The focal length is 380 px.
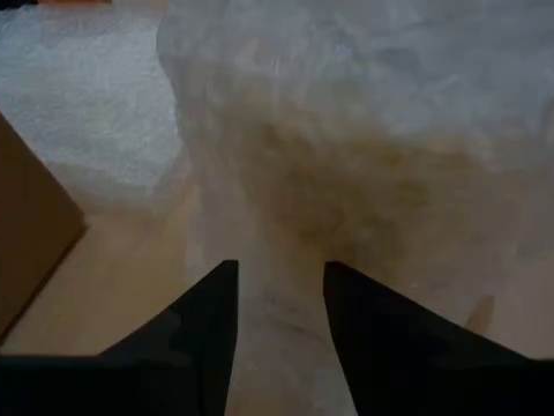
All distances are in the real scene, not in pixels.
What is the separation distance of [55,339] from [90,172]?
0.102 meters

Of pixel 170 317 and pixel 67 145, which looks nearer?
pixel 170 317

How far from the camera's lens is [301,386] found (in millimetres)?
159

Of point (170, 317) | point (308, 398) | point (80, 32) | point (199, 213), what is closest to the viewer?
point (170, 317)

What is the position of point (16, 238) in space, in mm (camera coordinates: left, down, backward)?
(128, 15, -171)

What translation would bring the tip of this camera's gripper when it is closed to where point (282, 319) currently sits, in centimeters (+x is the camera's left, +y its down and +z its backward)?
(-0.1, 3.0, -6.0)

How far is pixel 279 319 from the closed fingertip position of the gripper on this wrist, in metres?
0.067

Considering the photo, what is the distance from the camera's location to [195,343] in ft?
0.194

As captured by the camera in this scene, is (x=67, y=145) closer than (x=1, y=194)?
No

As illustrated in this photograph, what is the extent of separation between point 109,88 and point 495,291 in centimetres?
28.0

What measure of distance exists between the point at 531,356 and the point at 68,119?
30.0 cm

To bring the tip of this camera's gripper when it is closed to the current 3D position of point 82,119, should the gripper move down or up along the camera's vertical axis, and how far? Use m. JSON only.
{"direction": "up", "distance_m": 0.083}

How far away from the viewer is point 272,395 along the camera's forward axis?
15.8 centimetres

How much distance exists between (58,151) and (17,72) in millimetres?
118

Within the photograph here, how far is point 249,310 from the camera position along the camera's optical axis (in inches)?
6.82

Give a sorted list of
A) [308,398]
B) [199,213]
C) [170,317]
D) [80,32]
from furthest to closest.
1. [80,32]
2. [199,213]
3. [308,398]
4. [170,317]

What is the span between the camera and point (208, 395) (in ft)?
0.211

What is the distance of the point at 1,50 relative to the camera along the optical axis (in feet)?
1.027

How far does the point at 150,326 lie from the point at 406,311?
0.049 m

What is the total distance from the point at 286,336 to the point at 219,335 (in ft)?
0.335

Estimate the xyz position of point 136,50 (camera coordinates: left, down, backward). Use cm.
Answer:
(11.8, -13.2, -30.4)

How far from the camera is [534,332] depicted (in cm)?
17.0

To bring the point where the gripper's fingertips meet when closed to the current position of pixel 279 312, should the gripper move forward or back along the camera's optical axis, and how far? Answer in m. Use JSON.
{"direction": "forward", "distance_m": 0.059}

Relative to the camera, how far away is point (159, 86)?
27.7 cm

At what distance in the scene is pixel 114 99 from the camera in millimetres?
267

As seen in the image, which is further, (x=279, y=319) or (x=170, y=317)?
(x=279, y=319)

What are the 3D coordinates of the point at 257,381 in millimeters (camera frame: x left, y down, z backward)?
(9, 75, -160)
